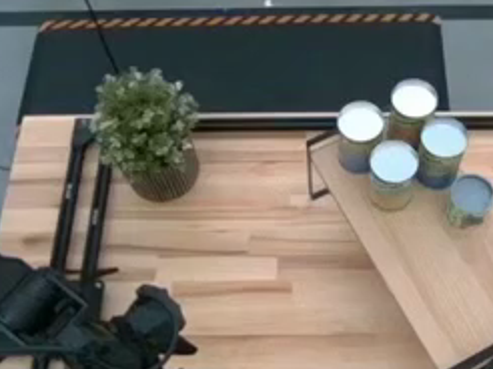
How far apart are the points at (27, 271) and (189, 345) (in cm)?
25.4
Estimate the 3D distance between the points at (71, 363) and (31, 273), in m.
0.109
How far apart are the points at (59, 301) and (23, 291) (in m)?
0.039
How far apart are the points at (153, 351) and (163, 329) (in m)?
0.030
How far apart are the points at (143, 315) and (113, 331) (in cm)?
3.9
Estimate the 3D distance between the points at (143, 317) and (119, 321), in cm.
2.9
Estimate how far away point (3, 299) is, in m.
0.664
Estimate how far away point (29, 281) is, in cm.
67.3
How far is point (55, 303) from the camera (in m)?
0.687
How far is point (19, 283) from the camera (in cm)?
67.1
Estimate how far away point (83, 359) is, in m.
0.639
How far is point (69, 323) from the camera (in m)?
0.678
